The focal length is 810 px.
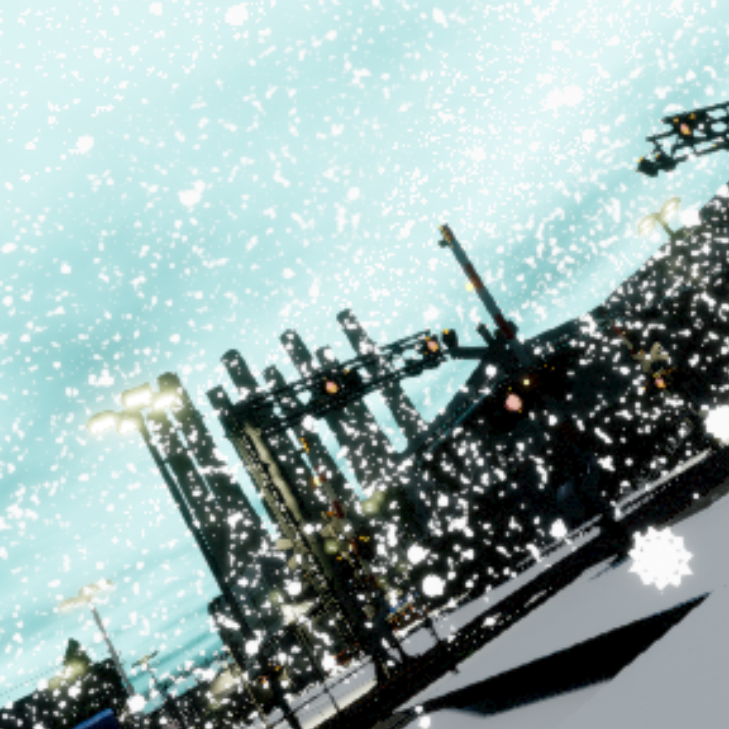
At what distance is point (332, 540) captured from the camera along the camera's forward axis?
24094mm

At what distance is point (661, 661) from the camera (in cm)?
588

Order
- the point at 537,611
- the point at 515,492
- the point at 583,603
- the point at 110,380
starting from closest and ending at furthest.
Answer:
1. the point at 110,380
2. the point at 583,603
3. the point at 537,611
4. the point at 515,492

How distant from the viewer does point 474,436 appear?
172 ft

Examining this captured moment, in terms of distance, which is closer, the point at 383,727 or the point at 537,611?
the point at 383,727

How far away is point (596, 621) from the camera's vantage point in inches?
379

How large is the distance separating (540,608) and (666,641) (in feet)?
30.0

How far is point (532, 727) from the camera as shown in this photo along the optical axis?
8834 mm

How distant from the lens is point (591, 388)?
4900 centimetres

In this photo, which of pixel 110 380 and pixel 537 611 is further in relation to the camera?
pixel 537 611

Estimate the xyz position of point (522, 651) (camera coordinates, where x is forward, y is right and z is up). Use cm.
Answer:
(1103, 220, -393)

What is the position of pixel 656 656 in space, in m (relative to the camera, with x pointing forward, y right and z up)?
(6.08, 2.25, -2.23)

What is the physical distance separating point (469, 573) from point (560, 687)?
3572 cm

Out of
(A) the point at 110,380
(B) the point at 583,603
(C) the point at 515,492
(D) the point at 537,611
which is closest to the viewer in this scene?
(A) the point at 110,380

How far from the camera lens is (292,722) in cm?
2042

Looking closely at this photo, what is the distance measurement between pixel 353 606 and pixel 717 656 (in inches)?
716

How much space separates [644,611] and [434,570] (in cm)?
4076

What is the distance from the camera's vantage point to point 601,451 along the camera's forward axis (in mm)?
46871

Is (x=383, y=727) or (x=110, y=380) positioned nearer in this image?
(x=110, y=380)

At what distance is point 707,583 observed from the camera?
764cm

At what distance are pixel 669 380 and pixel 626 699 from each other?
98.8 feet

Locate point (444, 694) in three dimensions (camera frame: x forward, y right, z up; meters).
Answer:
(13.18, 1.35, -5.35)

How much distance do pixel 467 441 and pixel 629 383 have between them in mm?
11082
